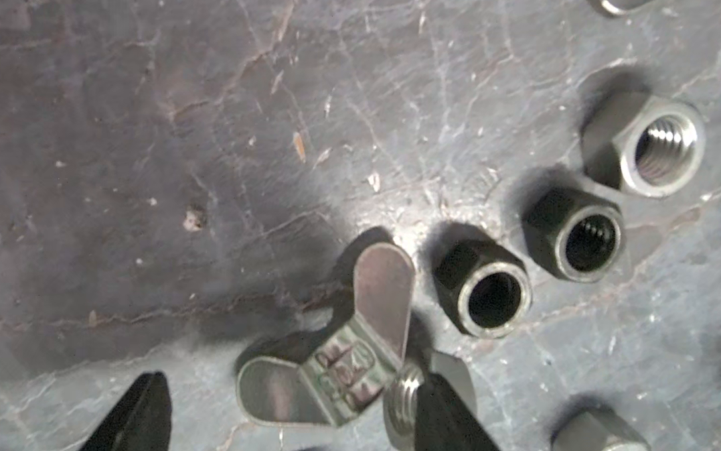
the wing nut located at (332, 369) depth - 11.5 cm
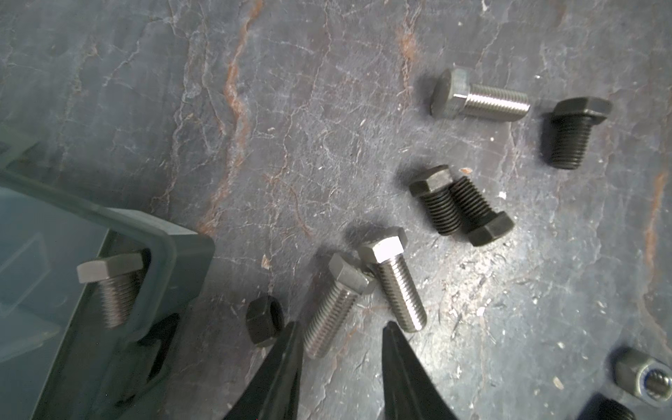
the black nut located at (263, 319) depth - 11.5 cm
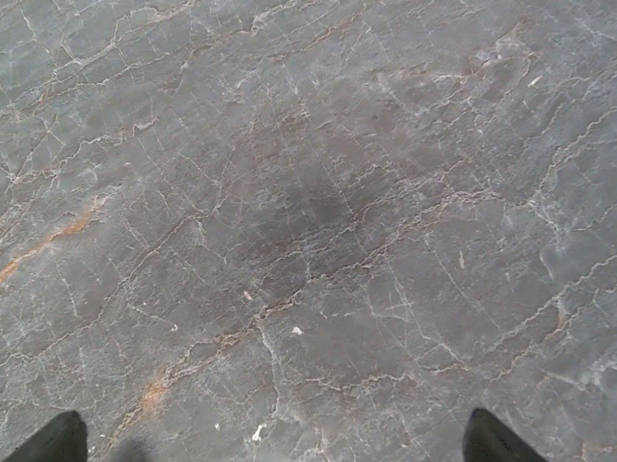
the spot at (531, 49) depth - 22.1 cm
